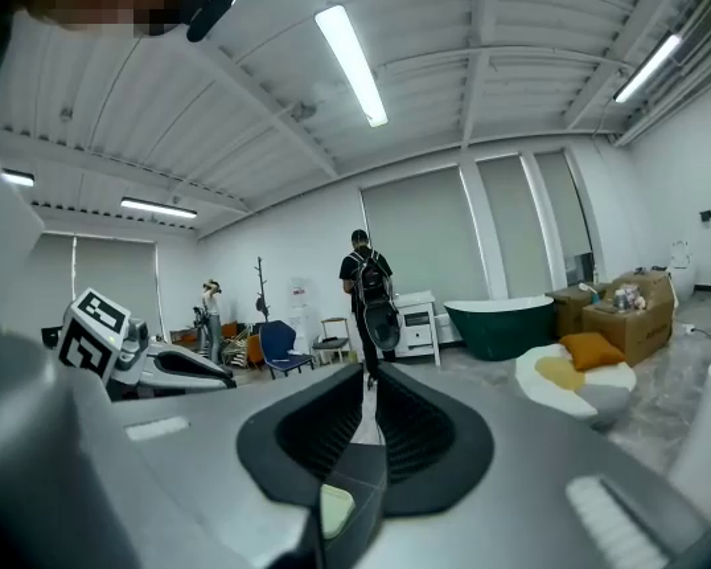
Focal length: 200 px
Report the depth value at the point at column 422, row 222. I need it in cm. 277
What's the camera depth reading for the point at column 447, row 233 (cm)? 266
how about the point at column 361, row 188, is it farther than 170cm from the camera Yes.
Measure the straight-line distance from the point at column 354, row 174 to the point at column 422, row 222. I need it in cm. 135
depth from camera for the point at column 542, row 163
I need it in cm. 202
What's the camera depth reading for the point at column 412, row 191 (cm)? 277
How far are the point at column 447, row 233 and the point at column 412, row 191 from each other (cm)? 84
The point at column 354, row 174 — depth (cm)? 295
